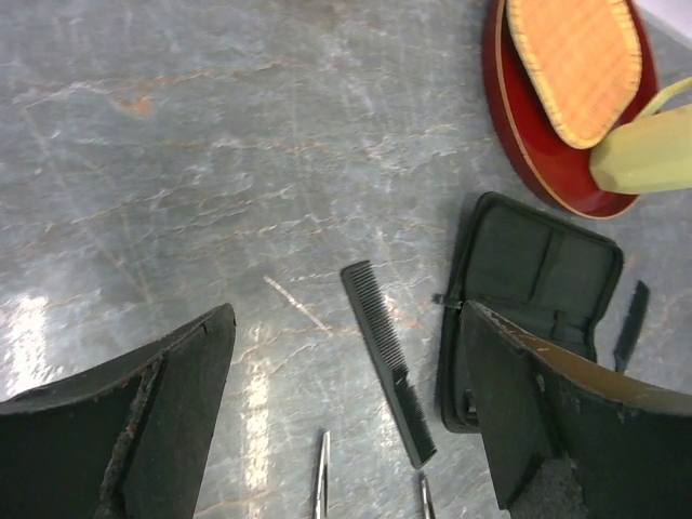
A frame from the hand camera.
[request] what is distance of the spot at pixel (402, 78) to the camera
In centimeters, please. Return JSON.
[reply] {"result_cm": 36.2}
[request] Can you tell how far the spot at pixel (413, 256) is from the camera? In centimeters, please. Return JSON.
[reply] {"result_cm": 36.3}
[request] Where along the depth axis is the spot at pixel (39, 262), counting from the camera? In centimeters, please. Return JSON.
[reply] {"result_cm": 23.2}
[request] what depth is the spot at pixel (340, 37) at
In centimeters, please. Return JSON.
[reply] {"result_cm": 33.3}
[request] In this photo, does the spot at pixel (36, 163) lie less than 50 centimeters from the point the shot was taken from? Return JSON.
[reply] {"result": true}
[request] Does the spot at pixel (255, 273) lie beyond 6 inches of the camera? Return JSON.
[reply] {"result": true}
